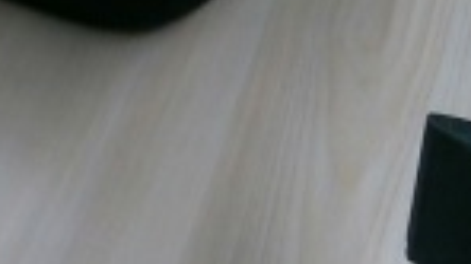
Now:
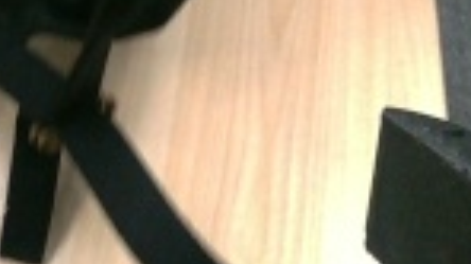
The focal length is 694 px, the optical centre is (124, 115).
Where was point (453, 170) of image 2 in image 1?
on the gripper
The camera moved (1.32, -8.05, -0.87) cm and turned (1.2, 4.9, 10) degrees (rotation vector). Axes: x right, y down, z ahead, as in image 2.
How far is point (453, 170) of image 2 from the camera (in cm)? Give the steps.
In image 1: it moves with the camera, so can't triangulate
Depth ≈ 8.4 cm
